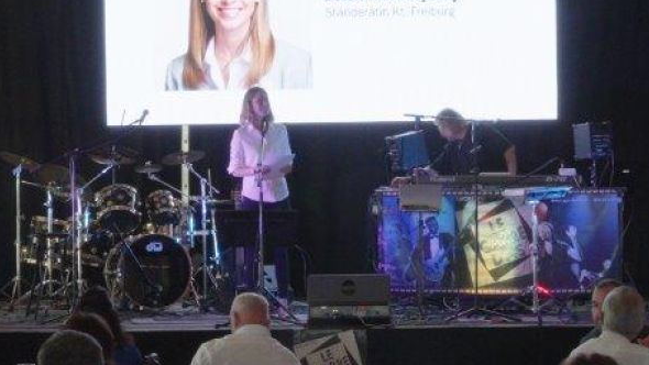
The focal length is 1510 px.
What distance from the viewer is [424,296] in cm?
1127

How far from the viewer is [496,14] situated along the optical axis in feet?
40.3

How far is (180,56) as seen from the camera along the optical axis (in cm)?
1233

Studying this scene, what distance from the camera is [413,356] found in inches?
379

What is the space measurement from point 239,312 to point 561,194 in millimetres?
4681

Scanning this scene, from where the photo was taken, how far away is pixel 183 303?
38.5 ft

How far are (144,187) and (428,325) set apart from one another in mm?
3764

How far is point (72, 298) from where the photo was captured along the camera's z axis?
1159 centimetres

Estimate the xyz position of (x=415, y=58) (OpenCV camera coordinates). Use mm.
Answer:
(734, -999, 12245)

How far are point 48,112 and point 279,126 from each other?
2.26 meters

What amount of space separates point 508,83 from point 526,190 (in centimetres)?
139

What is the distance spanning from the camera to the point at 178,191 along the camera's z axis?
12572 millimetres

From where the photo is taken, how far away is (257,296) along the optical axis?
7113mm

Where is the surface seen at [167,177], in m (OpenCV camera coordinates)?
(-1.33, -0.04, 12.86)

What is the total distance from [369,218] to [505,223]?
1565 mm

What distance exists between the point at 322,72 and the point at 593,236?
258 cm

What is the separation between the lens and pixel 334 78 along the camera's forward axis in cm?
1226

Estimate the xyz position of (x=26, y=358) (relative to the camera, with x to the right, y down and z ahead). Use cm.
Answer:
(-192, 114, 980)
